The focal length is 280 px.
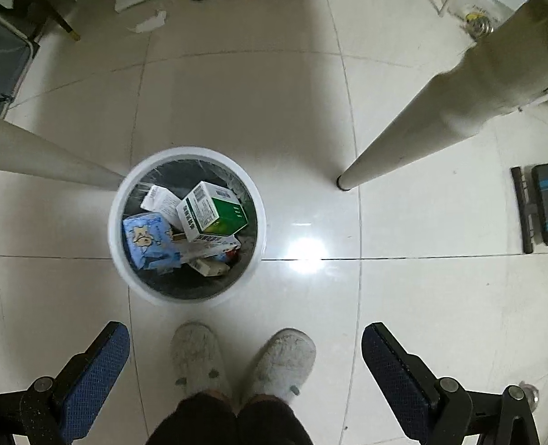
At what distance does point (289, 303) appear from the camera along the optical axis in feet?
2.022

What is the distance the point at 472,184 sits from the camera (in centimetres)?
65.9

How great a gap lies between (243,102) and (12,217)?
0.780m

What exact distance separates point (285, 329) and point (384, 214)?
0.358 meters

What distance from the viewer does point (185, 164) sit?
1.439 feet

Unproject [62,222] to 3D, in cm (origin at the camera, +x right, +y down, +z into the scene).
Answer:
(-56.5, -1.1, 59.7)

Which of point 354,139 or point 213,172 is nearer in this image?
point 213,172

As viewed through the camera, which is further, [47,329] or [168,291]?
[47,329]

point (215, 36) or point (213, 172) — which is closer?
point (213, 172)

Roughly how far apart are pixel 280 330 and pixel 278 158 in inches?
15.61

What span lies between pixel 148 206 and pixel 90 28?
81.2 cm

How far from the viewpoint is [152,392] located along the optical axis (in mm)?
586

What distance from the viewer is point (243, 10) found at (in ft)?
2.147

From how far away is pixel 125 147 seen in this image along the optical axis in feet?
2.035

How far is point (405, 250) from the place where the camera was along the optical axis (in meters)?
0.636

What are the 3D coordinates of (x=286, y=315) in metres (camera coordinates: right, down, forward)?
(0.031, 0.211, 0.614)

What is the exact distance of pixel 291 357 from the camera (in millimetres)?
578

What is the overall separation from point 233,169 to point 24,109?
0.893 m

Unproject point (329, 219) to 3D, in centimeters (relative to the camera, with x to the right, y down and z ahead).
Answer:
(12.7, -0.8, 63.1)

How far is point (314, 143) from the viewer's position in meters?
0.639

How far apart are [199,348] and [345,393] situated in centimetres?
39.6
